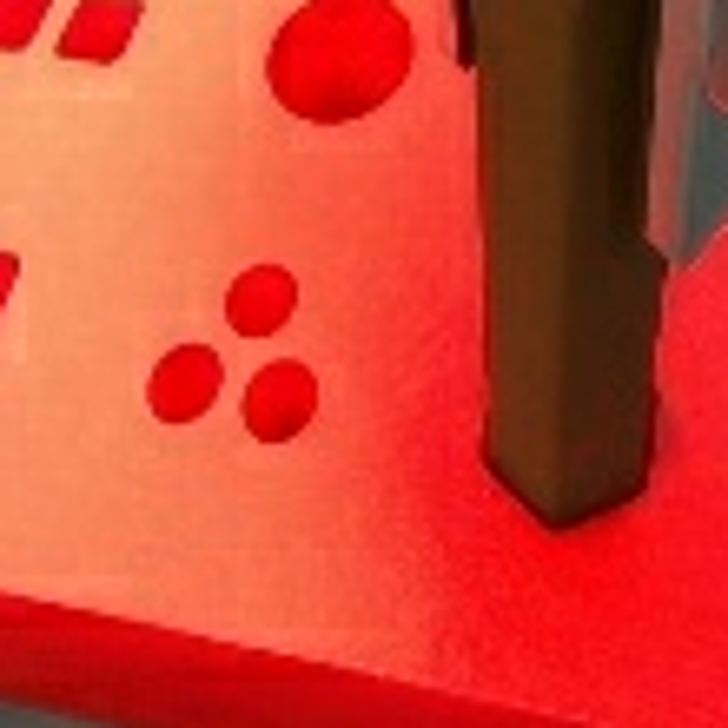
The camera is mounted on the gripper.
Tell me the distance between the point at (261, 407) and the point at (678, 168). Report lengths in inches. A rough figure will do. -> About 4 in.
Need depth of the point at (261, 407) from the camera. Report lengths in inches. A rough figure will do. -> About 8 in.
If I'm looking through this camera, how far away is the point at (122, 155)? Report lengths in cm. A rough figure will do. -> About 25 cm.
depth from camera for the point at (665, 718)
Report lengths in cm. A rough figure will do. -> About 17 cm.
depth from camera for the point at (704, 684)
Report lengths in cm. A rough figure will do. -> About 17 cm.
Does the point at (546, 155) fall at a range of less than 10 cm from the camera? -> No.
